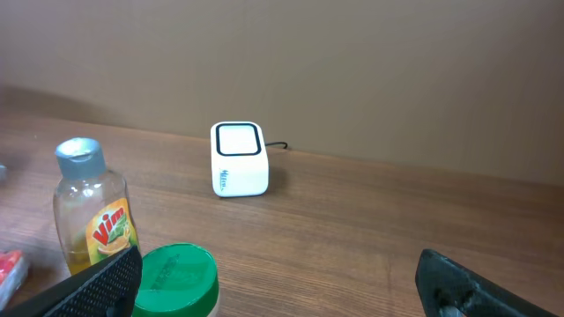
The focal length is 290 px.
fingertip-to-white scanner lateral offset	left: 6.4 centimeters
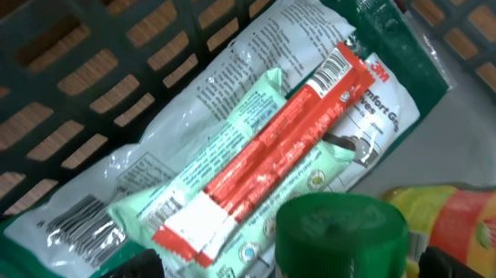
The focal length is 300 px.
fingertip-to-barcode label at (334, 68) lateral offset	right: 2.5 centimeters
